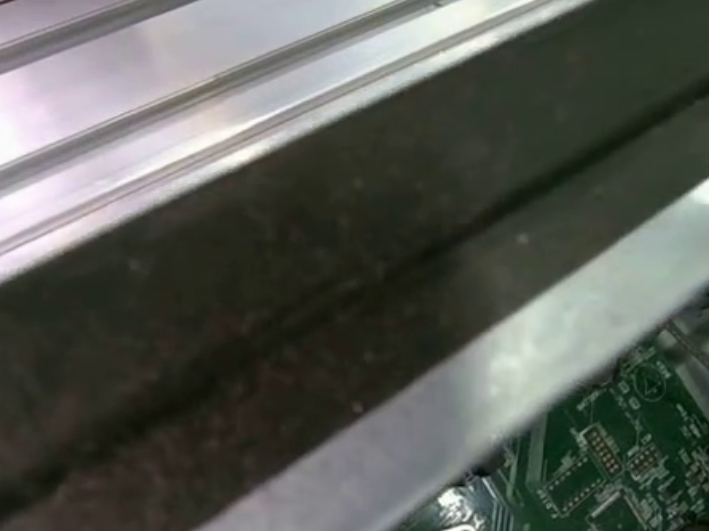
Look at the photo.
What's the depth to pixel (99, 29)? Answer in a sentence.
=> Pixel (99, 29) sits 21.9 cm from the camera.
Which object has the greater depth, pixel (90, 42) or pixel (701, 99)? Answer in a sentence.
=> Of pixel (90, 42) and pixel (701, 99), the one farther from the camera is pixel (90, 42).
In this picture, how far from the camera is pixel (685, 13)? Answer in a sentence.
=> Measured from the camera, pixel (685, 13) is 4.2 cm away.
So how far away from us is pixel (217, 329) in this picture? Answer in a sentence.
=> The distance from the camera to pixel (217, 329) is 2.8 cm.
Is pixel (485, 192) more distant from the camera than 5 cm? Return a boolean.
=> false
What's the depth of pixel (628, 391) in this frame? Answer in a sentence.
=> From the viewpoint of this photo, pixel (628, 391) is 21.0 cm away.
